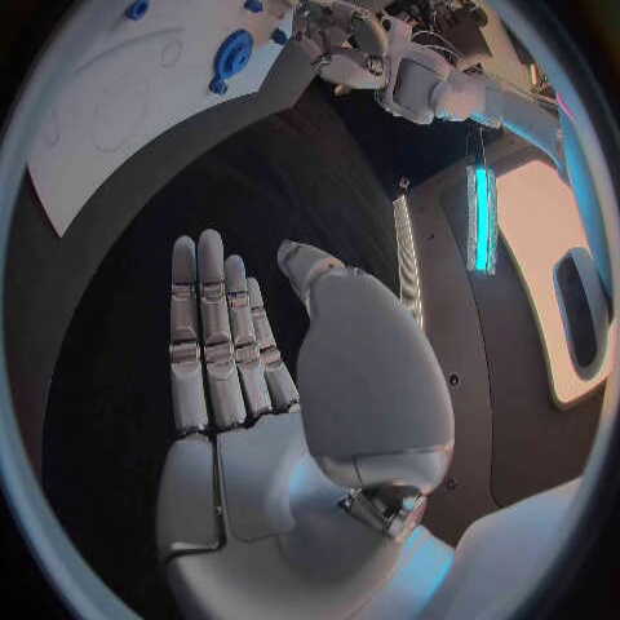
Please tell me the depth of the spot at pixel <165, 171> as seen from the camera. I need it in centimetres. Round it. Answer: 19 cm
